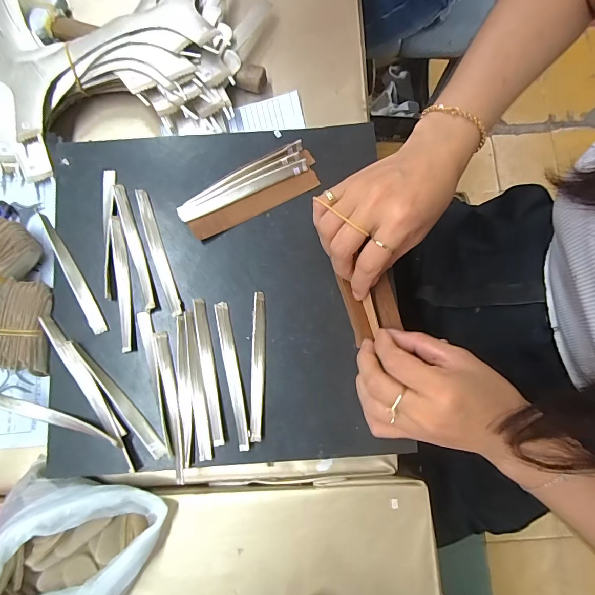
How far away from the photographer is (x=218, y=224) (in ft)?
1.070

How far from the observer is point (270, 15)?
38.6cm

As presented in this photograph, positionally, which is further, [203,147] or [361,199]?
[203,147]

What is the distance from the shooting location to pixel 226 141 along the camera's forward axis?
348mm

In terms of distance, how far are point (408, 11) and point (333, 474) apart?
2.228 ft

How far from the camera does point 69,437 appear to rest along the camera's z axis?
0.298m

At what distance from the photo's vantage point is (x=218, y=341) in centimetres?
31.0

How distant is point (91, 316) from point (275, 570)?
26.4 centimetres

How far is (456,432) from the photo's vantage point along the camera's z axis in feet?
0.821

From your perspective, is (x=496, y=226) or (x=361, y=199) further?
(x=496, y=226)

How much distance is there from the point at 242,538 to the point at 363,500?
106 millimetres

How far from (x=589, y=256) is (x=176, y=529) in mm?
367

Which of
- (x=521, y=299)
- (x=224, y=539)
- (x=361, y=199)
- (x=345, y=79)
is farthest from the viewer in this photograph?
(x=345, y=79)

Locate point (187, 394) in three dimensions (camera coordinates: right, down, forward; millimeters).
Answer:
(-91, 80, 299)

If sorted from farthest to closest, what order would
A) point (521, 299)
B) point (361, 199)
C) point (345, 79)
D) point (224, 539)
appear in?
point (345, 79) > point (521, 299) > point (224, 539) > point (361, 199)

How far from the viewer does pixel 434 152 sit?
0.281m

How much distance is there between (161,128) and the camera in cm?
37.2

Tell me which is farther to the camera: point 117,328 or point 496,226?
point 496,226

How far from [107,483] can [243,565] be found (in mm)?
132

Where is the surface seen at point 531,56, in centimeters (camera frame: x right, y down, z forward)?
(18.9, -19.4, 29.1)

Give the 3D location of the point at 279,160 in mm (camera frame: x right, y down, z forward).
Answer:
(-17, -126, 330)

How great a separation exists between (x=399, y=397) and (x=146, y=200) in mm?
275

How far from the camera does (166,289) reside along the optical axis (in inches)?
12.52
